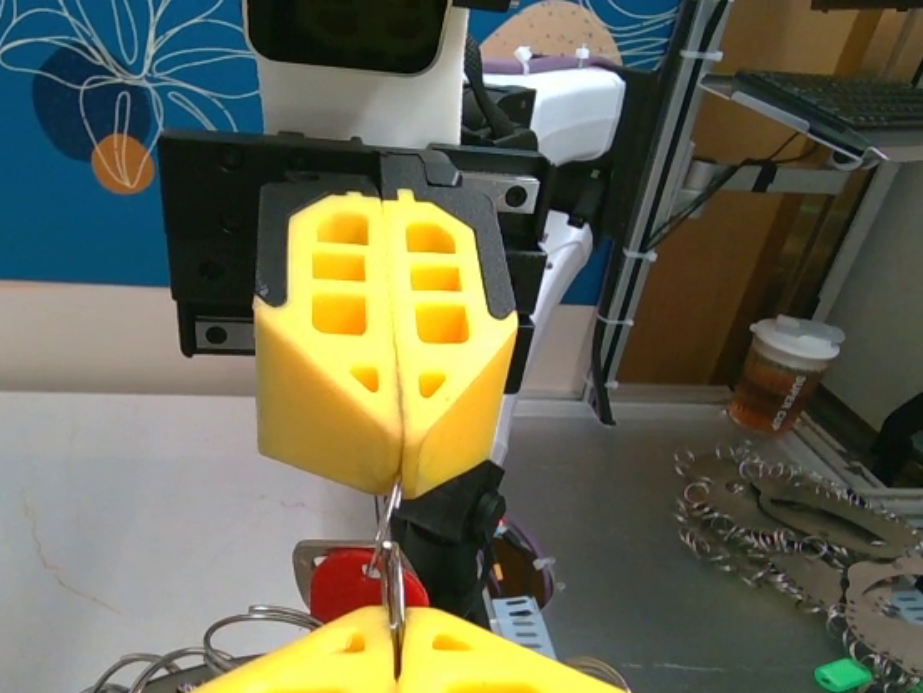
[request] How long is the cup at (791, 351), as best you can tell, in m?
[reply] 0.144
